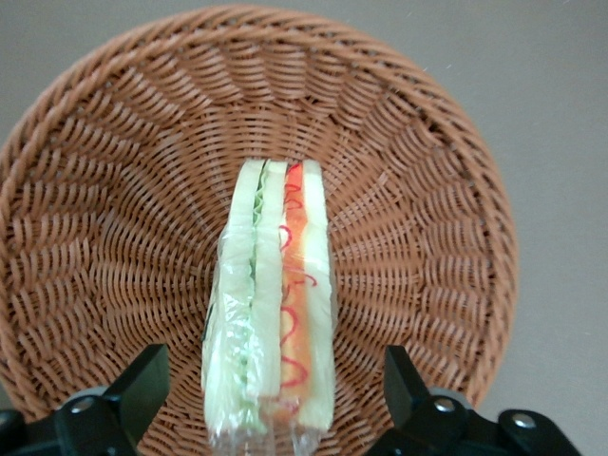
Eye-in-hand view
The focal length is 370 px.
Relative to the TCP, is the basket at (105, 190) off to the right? No.
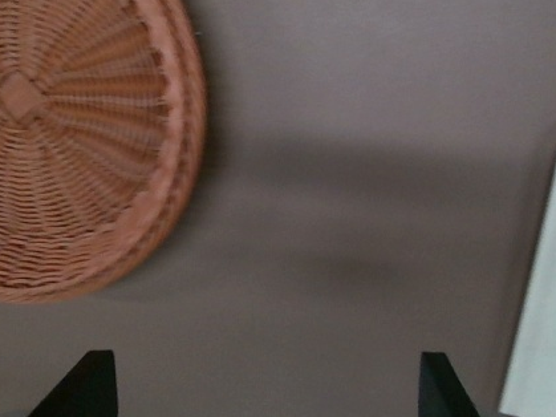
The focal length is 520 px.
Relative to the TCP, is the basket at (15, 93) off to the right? No.
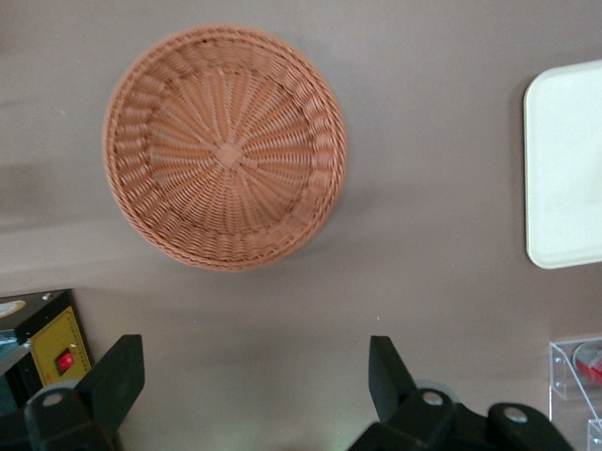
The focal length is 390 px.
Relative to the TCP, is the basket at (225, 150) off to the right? No.
